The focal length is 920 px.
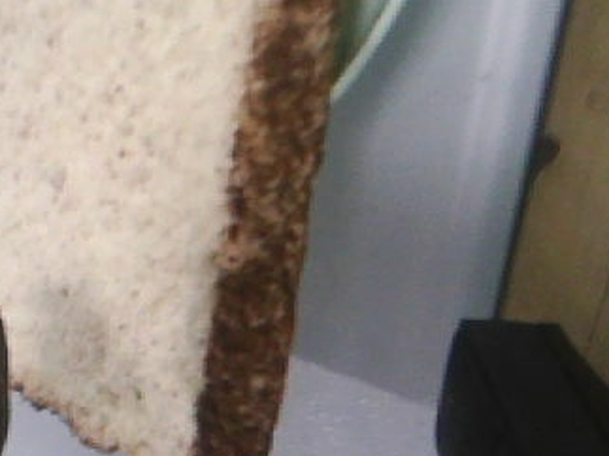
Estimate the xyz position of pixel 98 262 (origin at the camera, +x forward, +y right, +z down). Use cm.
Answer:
(14.3, -3.2, 0.6)

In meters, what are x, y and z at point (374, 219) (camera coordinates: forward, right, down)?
(0.161, 0.012, -0.002)

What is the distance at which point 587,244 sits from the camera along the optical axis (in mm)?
986

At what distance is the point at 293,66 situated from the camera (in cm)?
12.4

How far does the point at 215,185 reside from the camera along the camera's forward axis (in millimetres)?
129

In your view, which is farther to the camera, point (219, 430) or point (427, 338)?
point (427, 338)

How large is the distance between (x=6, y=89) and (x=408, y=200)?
0.07m

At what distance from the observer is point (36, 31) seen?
5.79 inches

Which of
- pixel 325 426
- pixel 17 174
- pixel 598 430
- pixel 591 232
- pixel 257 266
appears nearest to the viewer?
pixel 598 430

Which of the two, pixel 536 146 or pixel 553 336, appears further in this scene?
pixel 536 146

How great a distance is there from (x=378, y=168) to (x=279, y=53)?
0.04 metres

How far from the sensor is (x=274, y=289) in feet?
0.43

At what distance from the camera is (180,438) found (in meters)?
0.14

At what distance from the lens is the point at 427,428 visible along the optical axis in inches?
6.62

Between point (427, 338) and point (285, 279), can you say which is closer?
point (285, 279)

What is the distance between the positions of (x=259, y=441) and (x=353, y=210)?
0.04 metres

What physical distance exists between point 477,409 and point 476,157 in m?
0.06

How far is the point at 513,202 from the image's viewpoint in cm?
14.9

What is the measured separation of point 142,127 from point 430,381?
68 millimetres

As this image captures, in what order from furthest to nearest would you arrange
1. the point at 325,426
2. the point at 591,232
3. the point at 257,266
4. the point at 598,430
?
the point at 591,232 > the point at 325,426 > the point at 257,266 > the point at 598,430

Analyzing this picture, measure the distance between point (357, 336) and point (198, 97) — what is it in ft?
0.20

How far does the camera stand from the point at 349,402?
0.574 ft

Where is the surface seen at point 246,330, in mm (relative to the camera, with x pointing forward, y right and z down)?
(132, -8, 15)
